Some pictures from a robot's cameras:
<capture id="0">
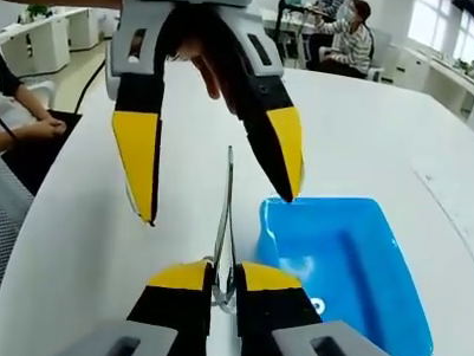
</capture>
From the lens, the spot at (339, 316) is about 0.184 m away.
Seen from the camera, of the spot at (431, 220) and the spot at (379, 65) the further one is the spot at (379, 65).
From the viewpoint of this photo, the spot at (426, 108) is 0.659 m away.
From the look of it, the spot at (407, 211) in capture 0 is 0.293 m from the camera.
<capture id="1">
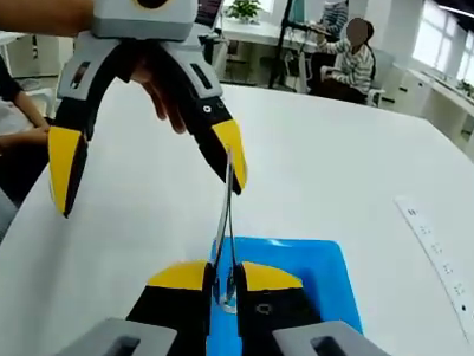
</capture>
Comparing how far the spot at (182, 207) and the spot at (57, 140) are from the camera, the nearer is the spot at (57, 140).
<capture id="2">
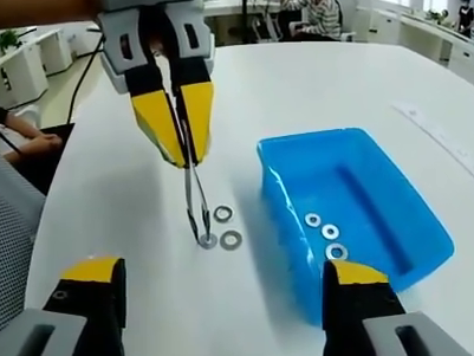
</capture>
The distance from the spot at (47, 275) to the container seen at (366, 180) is 0.336 m.
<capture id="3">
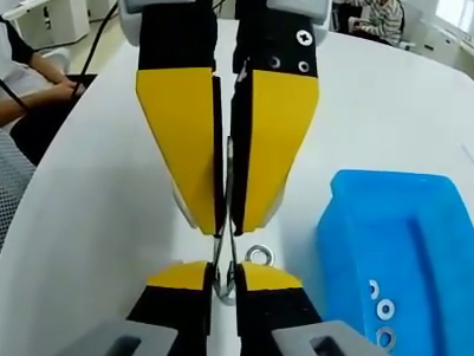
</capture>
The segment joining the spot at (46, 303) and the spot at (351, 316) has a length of 0.191 m.
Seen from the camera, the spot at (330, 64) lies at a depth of 0.398 m.
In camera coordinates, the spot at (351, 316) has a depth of 0.109 m.
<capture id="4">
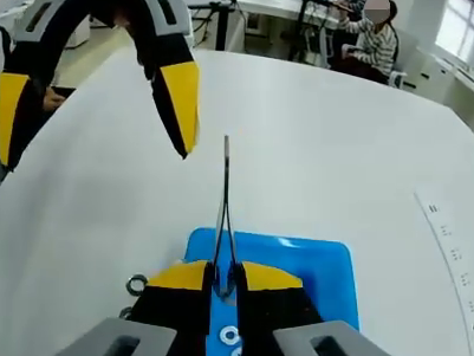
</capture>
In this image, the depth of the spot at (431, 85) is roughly 2.217 m.
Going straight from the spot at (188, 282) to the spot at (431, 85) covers 3.411 m.
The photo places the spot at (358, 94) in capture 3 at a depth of 0.332 m.
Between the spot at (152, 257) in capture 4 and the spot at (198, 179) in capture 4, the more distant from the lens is the spot at (198, 179) in capture 4.
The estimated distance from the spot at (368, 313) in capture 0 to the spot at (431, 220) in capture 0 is 0.199 m.
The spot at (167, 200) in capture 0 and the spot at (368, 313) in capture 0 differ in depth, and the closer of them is the spot at (368, 313) in capture 0.
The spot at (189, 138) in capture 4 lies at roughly 0.120 m from the camera.
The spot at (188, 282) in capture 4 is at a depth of 0.090 m.
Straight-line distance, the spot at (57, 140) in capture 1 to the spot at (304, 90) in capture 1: 2.399 m.
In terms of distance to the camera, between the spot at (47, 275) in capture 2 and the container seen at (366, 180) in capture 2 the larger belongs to the container seen at (366, 180) in capture 2.
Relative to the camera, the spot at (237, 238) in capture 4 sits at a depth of 0.177 m.
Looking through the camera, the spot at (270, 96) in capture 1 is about 0.658 m away.
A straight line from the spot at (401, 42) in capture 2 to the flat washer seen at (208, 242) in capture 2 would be 3.185 m long.
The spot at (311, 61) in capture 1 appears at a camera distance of 2.109 m.
